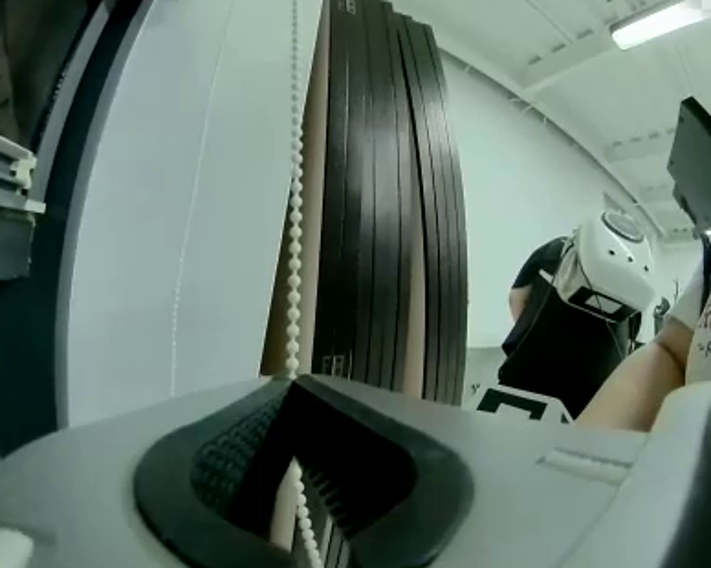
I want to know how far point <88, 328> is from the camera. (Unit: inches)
About 9.0 in from the camera.

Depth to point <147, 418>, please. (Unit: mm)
The camera is 65 mm from point <147, 418>.

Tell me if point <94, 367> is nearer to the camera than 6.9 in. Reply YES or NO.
NO.

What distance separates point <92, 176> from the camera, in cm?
20.7 cm from the camera.

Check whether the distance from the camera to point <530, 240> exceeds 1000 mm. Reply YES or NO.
YES.

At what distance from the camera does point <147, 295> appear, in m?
0.259 m, roughly.

